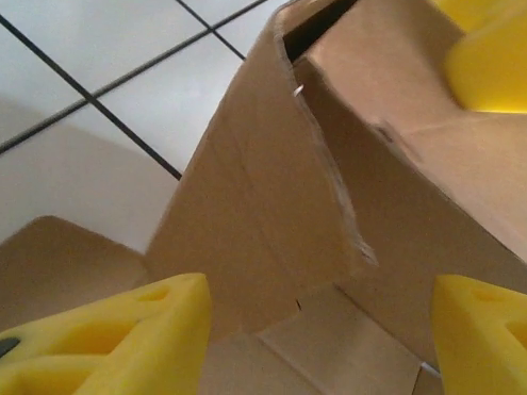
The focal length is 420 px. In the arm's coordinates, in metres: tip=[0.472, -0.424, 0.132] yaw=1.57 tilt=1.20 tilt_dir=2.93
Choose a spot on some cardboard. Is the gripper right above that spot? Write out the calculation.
Cardboard: pixel (55, 266)
Where the gripper would land: (319, 295)
Offset right in the picture ≈ -0.061 m
Offset up in the picture ≈ 0.035 m
Picture right, in the arm's axes = (cos(yaw), sin(yaw)) = (cos(1.57), sin(1.57)) = (0.001, 1.000)
Picture up, in the arm's axes = (-sin(yaw), cos(yaw)) = (-1.000, 0.001)
Move = offset right * picture right + offset up * picture up = -0.061 * (0.001, 1.000) + 0.035 * (-1.000, 0.001) = (-0.035, -0.061) m
Target = tip + move = (0.472, -0.424) + (-0.035, -0.061) = (0.437, -0.485) m
Distance to move = sqrt((-0.035)^2 + (-0.061)^2) = 0.070 m
Lined up (within 0.02 m)? 0.070 >= 0.02, so no
